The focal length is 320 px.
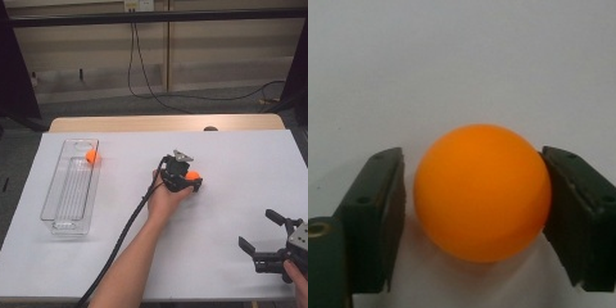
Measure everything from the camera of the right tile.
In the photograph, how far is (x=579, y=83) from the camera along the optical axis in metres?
0.16

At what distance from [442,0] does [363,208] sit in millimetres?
145

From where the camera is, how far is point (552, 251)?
11.2 centimetres

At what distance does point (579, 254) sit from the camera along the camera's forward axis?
73mm

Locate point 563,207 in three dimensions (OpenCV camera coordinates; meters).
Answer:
(0.024, 0.013, 0.079)

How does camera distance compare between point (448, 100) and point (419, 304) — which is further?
point (448, 100)

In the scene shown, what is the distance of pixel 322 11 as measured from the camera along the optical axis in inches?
6.01

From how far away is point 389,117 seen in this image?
12.8cm

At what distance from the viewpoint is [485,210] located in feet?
0.23

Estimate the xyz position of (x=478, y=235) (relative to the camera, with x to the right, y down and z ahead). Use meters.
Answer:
(0.003, 0.018, 0.071)

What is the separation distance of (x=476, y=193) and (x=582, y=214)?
0.02 m

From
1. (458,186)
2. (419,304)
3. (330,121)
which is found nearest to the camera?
(458,186)

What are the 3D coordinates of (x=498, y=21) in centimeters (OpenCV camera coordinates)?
(2.0, -7.2, 17.4)

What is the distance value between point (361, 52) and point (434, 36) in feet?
0.12

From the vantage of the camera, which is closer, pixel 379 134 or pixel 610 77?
pixel 379 134

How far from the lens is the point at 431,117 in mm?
132

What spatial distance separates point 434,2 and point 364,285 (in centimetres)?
15.2

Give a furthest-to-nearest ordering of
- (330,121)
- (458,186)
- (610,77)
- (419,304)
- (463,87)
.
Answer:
(610,77), (463,87), (330,121), (419,304), (458,186)

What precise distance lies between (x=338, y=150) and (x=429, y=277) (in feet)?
0.18

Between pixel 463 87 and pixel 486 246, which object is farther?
pixel 463 87

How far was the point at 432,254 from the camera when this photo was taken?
0.10 meters

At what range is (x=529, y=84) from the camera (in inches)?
6.00
